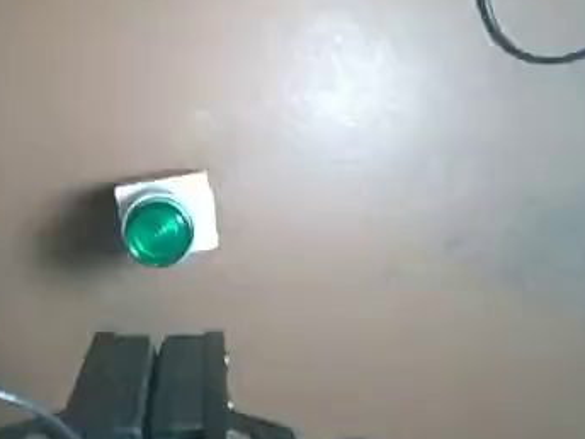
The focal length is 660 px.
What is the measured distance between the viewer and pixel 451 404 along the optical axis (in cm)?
33.4

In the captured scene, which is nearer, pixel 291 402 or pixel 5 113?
pixel 5 113

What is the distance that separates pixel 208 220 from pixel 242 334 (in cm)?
8.0

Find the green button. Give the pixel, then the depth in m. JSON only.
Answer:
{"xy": [159, 227], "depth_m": 0.221}

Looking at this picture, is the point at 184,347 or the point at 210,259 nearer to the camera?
the point at 184,347

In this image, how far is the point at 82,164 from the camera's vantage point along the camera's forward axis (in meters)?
0.291

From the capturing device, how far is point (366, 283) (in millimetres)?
318

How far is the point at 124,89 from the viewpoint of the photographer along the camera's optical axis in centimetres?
28.8

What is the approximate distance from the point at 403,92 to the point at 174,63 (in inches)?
4.13

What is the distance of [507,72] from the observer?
30.8 cm

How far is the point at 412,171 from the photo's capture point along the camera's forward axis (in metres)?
0.311

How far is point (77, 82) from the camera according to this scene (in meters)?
0.284

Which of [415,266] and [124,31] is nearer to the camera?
[124,31]

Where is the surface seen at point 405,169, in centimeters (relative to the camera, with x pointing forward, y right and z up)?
(31.1, 5.1, 2.4)

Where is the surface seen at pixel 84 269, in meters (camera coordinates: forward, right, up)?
(0.300, -0.097, -0.024)

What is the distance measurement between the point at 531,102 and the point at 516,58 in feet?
0.070

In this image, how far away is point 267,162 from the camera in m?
0.302

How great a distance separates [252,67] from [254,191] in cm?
5.7
